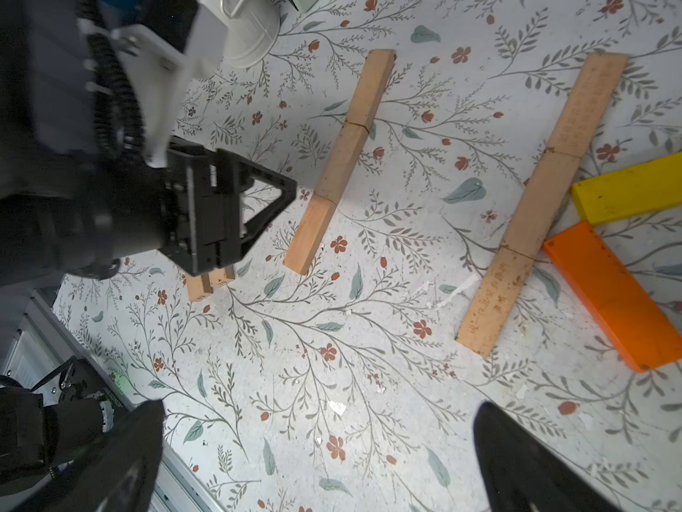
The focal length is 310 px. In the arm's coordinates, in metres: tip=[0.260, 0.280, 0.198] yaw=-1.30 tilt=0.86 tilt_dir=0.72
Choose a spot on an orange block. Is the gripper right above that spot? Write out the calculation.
Orange block: at (649, 344)
Where the gripper would land: (424, 371)
Gap right in the image: about 0.136 m
Gap up in the image: about 0.021 m
Image right, in the arm's axes = (cos(yaw), sin(yaw)) = (cos(-1.30), sin(-1.30)) = (0.267, -0.964)
Image up, in the arm's axes = (-sin(yaw), cos(yaw)) = (0.964, 0.267)
Move = gap right * image right + gap up * image up = 0.136 * (0.267, -0.964) + 0.021 * (0.964, 0.267) = (0.057, -0.125) m
New position = tip + move = (0.260, 0.280) + (0.057, -0.125) = (0.317, 0.155) m
Length of the move = sqrt(0.057^2 + (-0.125)^2) = 0.137 m
Lined up (within 0.02 m)? 0.137 >= 0.02, so no
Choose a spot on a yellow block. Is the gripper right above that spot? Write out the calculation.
Yellow block: at (662, 179)
Where the gripper would land: (424, 371)
Gap right in the image: about 0.161 m
Gap up in the image: about 0.116 m
Image right, in the arm's axes = (cos(yaw), sin(yaw)) = (cos(-1.30), sin(-1.30)) = (0.267, -0.964)
Image up, in the arm's axes = (-sin(yaw), cos(yaw)) = (0.964, 0.267)
Move = gap right * image right + gap up * image up = 0.161 * (0.267, -0.964) + 0.116 * (0.964, 0.267) = (0.155, -0.124) m
New position = tip + move = (0.260, 0.280) + (0.155, -0.124) = (0.415, 0.156) m
Length of the move = sqrt(0.155^2 + (-0.124)^2) = 0.198 m
Lined up (within 0.02 m)? 0.198 >= 0.02, so no
